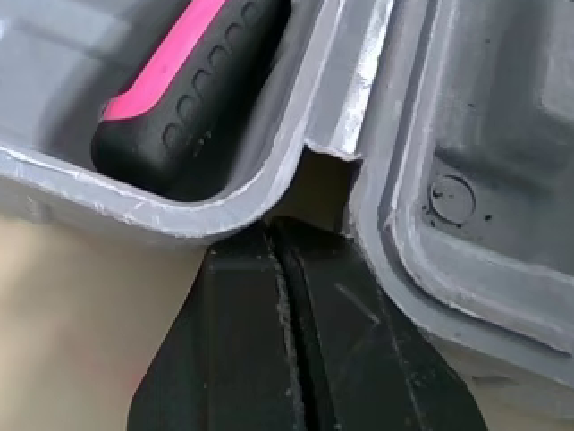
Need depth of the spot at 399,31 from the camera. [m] 0.10 metres.
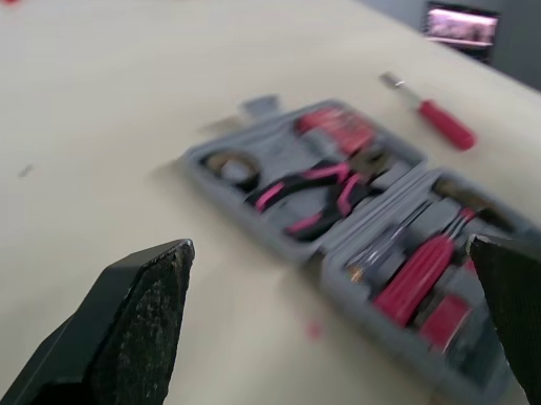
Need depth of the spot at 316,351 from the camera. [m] 0.22 metres.
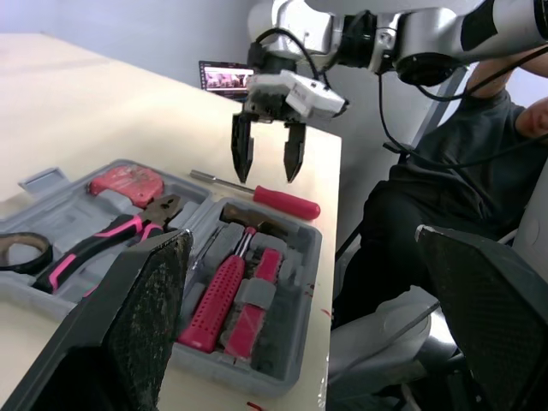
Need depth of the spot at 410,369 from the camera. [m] 0.38 metres.
